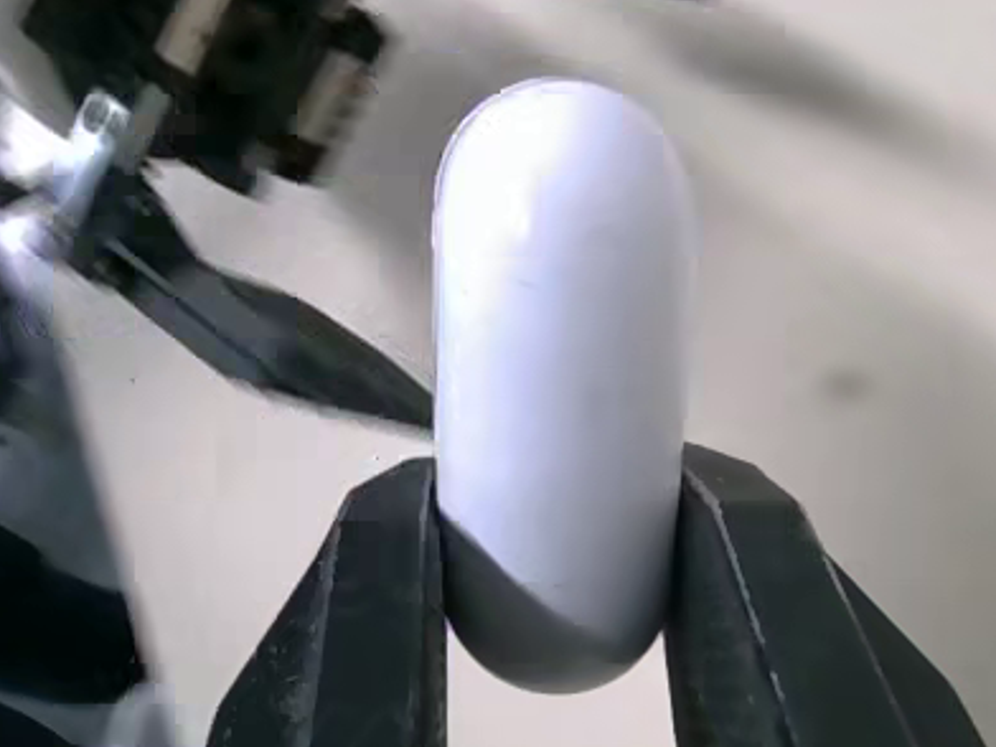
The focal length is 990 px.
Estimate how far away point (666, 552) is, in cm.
8.1
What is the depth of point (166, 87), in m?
0.169
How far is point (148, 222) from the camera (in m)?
0.172
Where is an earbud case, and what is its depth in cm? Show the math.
Location: (562, 303)
Opposite edges: (561, 80), (561, 692)
Span in pixels = 692 - 80 = 612 px
Real span ≈ 5.0 cm
Depth = focal length · real span / span in pixels = 990 · 5.0 / 612 = 8.1 cm
